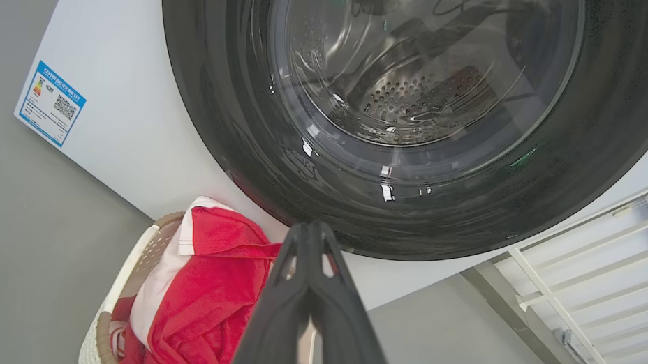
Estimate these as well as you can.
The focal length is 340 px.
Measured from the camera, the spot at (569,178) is 0.33 m away.
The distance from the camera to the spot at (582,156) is 0.32 m.
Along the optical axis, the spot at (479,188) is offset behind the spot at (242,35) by 0.06 m.
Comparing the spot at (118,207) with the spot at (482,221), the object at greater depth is the spot at (118,207).
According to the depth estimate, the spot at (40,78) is 0.39 m from the camera.
